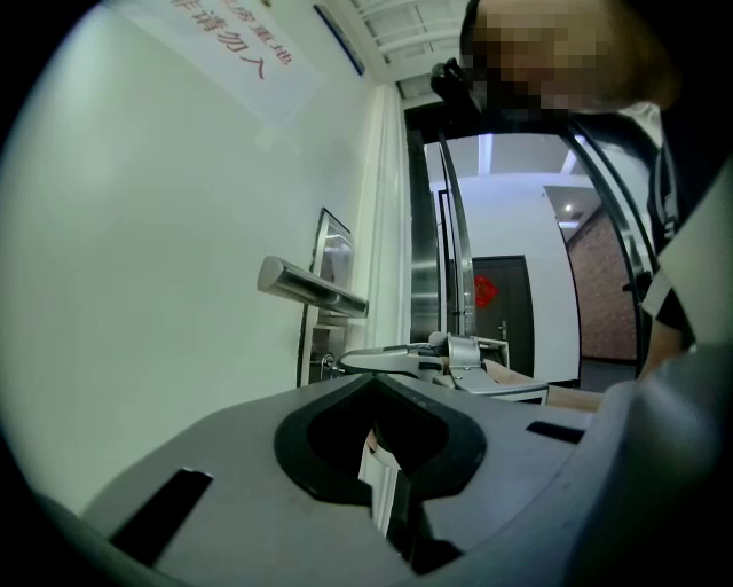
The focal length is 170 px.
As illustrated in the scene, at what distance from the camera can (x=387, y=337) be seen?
0.294 meters

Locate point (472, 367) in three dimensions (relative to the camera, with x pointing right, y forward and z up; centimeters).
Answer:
(9.0, 12.9, -6.4)

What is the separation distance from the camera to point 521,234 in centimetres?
209.0

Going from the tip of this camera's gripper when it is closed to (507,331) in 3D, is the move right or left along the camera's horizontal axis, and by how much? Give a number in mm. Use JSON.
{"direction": "right", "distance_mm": 1984}

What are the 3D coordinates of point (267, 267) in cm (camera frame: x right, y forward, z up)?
(-5.8, 9.1, 1.5)

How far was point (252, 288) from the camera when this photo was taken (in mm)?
137

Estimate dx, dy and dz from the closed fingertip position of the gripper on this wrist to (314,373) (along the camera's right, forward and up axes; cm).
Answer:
(-6.8, 7.1, -3.8)

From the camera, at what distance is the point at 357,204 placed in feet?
0.986

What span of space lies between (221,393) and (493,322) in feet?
9.178

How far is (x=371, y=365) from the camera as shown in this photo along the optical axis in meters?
0.158

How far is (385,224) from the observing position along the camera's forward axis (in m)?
0.319

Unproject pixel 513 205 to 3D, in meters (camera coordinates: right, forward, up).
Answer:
(2.438, 2.190, 1.457)

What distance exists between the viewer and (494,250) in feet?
7.284

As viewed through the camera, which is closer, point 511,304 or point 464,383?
point 464,383

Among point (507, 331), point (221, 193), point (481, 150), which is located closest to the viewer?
point (221, 193)

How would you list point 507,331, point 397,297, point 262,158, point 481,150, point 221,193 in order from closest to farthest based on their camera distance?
1. point 221,193
2. point 262,158
3. point 397,297
4. point 507,331
5. point 481,150

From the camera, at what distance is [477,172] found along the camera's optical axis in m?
2.482

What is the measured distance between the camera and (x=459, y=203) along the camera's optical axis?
61.9 cm

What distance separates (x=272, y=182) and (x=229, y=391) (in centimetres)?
20.1

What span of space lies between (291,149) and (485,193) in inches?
135.79

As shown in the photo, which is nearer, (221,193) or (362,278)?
(221,193)

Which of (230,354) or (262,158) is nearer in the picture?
(230,354)

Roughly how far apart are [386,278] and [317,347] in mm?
173

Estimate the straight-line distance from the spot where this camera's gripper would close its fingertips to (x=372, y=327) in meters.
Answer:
0.157

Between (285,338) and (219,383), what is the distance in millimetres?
75

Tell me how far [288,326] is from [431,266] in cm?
58.5

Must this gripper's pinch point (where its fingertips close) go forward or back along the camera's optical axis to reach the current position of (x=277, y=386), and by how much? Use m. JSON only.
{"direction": "forward", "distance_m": 0.040}
